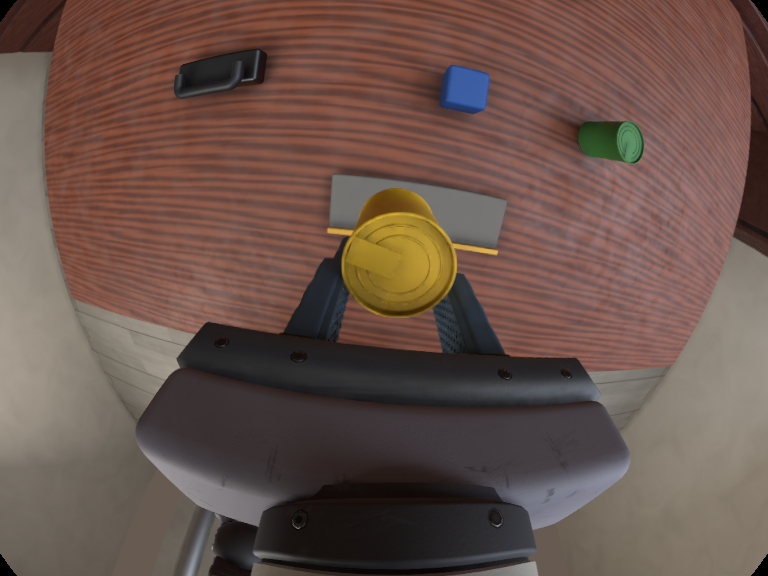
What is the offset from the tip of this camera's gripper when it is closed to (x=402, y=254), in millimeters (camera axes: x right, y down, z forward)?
(3, 8, -74)

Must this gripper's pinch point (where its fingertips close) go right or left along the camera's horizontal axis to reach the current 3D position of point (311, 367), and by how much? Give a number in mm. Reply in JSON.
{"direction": "left", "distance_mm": 25}

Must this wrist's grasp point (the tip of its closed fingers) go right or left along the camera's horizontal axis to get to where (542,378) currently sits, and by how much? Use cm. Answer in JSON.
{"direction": "right", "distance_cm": 4.2}

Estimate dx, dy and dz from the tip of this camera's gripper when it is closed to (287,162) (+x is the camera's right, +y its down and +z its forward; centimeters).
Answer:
(-13.8, -14.8, 13.6)

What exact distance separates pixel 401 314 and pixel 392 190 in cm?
8.9

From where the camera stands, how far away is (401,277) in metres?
0.139

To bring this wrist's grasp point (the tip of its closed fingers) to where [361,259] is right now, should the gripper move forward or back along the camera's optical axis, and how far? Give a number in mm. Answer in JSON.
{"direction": "back", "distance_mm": 74}

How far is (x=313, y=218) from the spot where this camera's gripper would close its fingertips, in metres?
0.217

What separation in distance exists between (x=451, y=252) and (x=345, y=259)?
0.050m

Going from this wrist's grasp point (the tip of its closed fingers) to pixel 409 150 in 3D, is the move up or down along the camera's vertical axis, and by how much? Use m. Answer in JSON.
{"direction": "up", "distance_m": 0.155}

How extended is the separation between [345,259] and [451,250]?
0.050 metres

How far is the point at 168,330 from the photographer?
1.501m

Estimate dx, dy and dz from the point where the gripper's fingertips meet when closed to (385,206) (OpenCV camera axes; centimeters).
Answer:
(-0.5, -1.8, -6.8)

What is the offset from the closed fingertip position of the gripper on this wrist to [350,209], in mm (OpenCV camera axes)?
(-51, -81, 156)

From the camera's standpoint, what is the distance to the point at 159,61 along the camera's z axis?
0.245 metres

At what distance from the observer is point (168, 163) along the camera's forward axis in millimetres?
332

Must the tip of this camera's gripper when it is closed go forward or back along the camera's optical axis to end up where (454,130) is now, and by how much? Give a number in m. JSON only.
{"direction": "forward", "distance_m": 0.113}

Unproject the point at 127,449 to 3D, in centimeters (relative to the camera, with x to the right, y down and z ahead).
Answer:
(-319.4, 201.1, 203.1)

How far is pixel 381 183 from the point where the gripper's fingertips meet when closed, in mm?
178

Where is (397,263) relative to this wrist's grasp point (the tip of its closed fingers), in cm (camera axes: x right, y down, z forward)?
(0.0, 1.2, -7.4)
